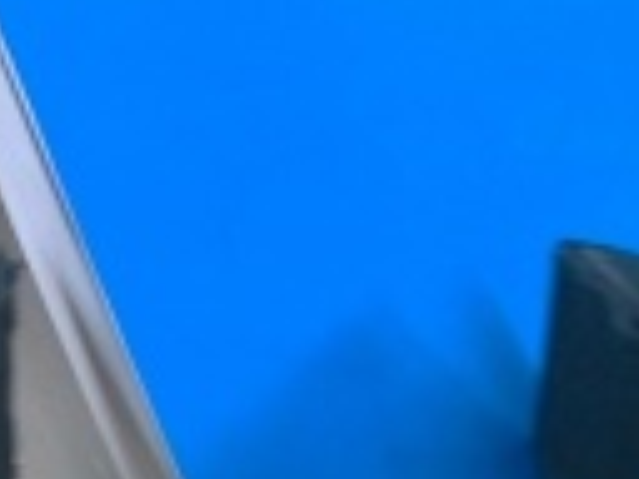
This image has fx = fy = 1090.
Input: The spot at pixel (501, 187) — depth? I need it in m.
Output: 0.11 meters
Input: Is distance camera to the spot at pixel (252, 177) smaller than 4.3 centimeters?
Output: no
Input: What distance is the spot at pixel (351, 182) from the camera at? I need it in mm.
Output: 109 millimeters
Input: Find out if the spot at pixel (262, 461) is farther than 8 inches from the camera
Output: no
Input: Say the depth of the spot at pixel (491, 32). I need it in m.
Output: 0.13 meters
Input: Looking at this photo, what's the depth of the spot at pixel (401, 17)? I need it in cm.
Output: 13 centimeters
